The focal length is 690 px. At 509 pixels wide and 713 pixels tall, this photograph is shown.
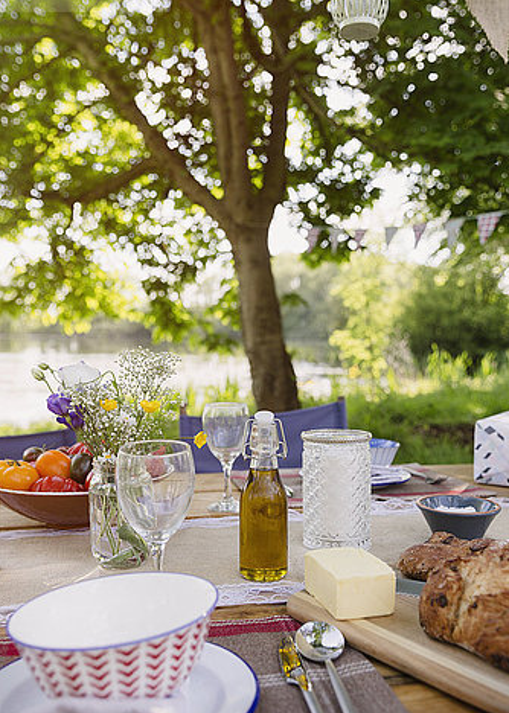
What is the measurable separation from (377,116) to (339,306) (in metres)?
13.3

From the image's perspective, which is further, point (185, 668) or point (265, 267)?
point (265, 267)

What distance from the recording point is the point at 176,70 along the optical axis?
14.0 feet

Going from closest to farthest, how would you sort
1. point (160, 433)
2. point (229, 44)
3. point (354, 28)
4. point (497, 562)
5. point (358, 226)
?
point (497, 562) < point (160, 433) < point (354, 28) < point (229, 44) < point (358, 226)

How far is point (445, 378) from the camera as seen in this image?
6.23m

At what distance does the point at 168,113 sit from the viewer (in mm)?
4457

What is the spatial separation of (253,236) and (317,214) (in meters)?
0.61

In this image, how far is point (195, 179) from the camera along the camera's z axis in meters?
4.25

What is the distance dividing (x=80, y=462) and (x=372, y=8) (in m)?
1.47

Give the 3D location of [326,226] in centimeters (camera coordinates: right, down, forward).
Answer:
(45, -81, 424)

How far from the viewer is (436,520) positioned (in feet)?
3.41

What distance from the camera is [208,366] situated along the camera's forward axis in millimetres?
6905

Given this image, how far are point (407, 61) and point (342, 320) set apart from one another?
12.6 m

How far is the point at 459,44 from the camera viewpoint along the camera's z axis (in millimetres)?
3634

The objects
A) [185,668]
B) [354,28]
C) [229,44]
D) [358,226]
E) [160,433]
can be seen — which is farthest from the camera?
[358,226]

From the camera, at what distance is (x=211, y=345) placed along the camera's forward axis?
452 cm

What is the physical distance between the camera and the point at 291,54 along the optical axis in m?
3.49

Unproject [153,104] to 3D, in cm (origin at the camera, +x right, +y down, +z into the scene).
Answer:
(-66, -164, 449)

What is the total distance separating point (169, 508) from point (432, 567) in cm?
34

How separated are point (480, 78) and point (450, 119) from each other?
0.86 feet

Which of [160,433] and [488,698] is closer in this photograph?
[488,698]

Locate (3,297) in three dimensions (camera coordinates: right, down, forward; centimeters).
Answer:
(-165, -39, 456)
